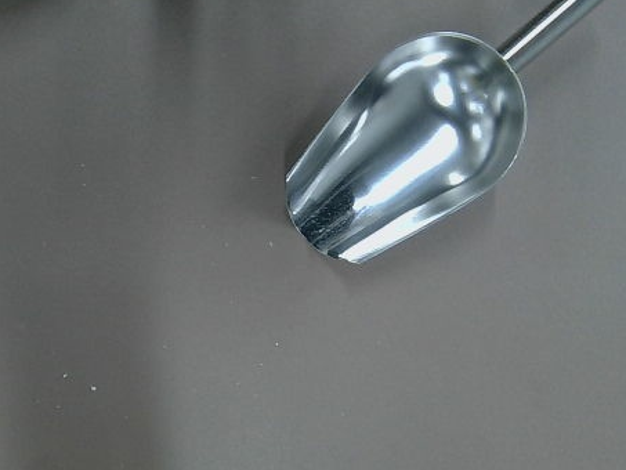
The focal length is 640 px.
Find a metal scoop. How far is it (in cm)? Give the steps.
Position in the image: (408, 144)
Edges: (411, 40), (519, 147)
Apparent size = sqrt((519 - 411)^2 + (147 - 40)^2) = 152 px
Real size ≈ 8.8 cm
Depth = focal length * real size / apparent size = 640 * 8.8 / 152 = 37.1 cm
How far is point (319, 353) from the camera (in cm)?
40.7
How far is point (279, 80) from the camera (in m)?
0.401
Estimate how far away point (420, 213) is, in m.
0.382
